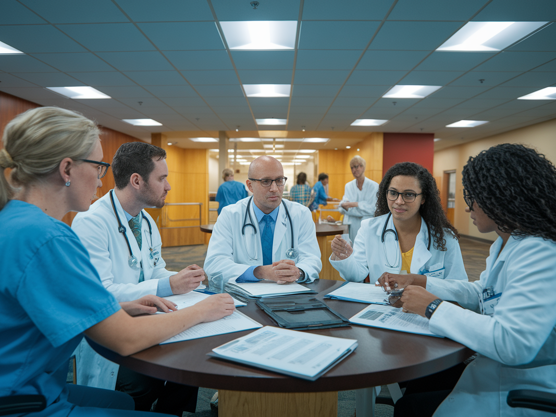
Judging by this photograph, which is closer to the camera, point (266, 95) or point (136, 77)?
point (136, 77)

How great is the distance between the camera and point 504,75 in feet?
17.7

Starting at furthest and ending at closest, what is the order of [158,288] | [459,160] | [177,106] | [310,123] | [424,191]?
[459,160] > [310,123] > [177,106] > [424,191] > [158,288]

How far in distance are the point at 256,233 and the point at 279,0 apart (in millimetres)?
2505

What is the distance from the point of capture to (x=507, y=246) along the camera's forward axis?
4.00 feet

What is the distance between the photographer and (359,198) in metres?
5.78

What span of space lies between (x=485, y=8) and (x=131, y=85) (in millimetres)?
5339

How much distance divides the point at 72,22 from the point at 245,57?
2110 millimetres

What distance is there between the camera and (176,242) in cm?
966

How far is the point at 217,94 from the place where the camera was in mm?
6556

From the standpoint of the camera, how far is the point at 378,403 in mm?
2343

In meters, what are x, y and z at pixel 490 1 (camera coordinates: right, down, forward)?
(2.10, -2.05, 3.38)

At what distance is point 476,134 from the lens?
10520mm

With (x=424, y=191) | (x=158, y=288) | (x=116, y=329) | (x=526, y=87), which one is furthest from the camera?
(x=526, y=87)

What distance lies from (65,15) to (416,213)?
158 inches

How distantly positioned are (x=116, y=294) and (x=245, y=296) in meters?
0.56

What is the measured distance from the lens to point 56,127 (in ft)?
3.28

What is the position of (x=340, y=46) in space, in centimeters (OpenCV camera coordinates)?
(80, -210, 438)

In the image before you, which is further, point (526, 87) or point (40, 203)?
point (526, 87)

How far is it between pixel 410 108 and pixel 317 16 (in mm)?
4567

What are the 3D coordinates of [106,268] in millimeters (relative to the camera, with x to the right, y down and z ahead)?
(-826, 290, 1597)

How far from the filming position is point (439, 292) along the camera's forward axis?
153 cm

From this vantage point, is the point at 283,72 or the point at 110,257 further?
the point at 283,72
